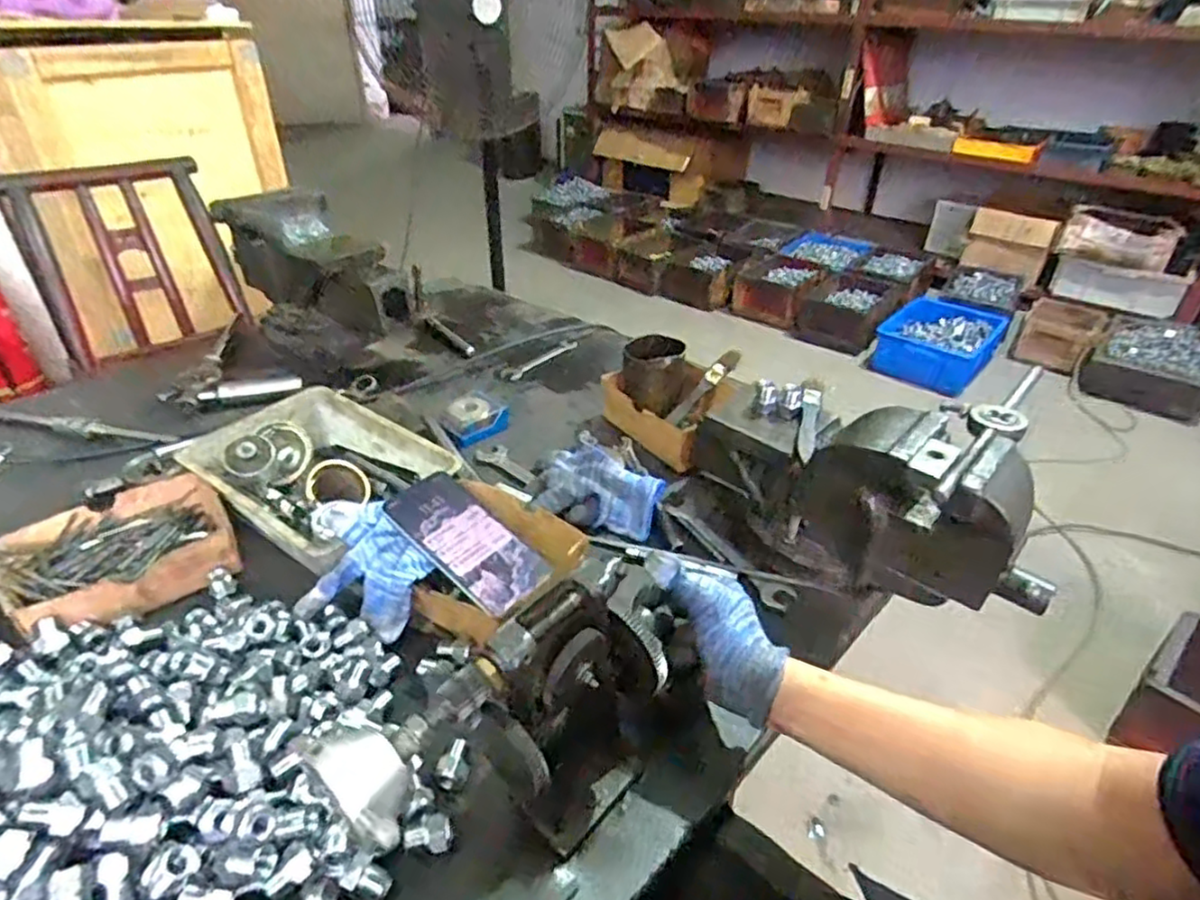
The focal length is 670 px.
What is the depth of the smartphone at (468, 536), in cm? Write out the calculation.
Edges: (408, 487), (528, 598)
Actual span across the line of sight ≈ 14.6 cm
Span in pixels = √((528 − 408)² + (598 − 487)²) = 163 px
Distance = focal length × actual span ÷ span in pixels = 670 × 14.6 ÷ 163 = 60.0 cm
